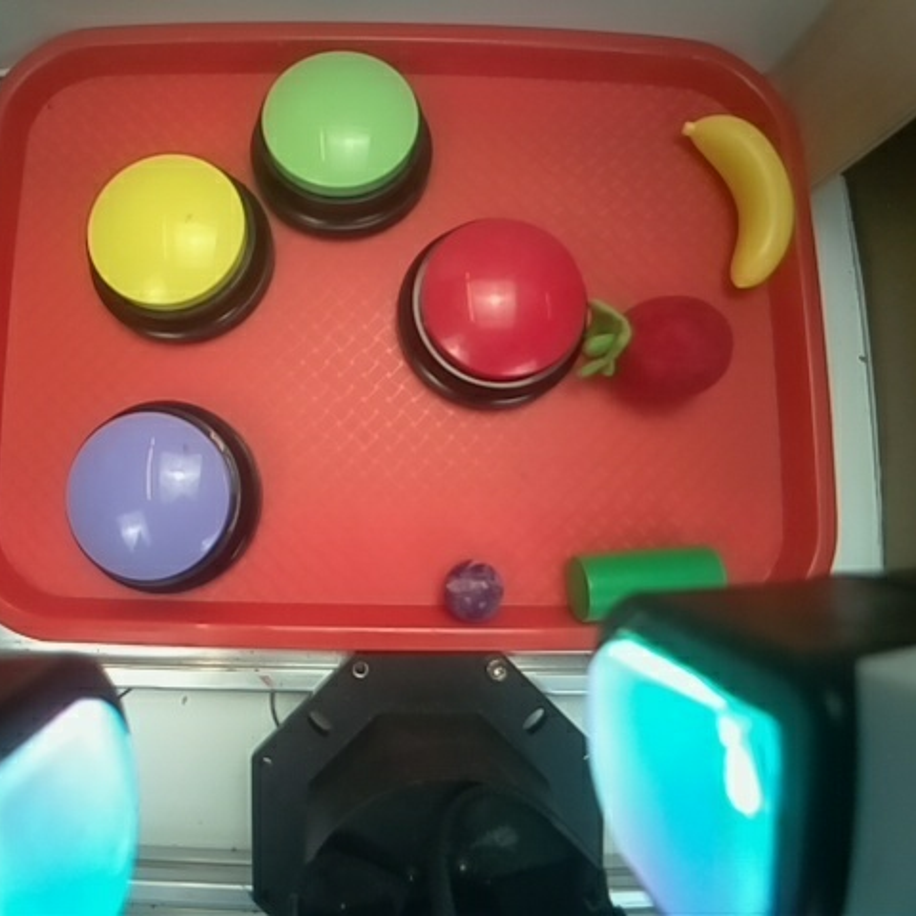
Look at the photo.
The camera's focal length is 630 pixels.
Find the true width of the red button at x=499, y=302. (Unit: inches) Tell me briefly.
Measured across, the red button at x=499, y=302 comes to 2.9 inches.
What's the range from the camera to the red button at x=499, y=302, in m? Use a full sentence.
Measured from the camera, the red button at x=499, y=302 is 0.257 meters away.
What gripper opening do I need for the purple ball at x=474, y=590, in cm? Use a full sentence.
A gripper closing on the purple ball at x=474, y=590 needs an opening of about 2.6 centimeters.
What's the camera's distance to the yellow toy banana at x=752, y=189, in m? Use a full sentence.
From the lens, the yellow toy banana at x=752, y=189 is about 0.290 meters away.
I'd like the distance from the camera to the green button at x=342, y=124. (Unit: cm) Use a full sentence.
In camera coordinates, the green button at x=342, y=124 has a depth of 27.4 centimeters.
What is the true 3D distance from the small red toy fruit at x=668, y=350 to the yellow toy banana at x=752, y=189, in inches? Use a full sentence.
Measured point to point, the small red toy fruit at x=668, y=350 and the yellow toy banana at x=752, y=189 are 4.2 inches apart.
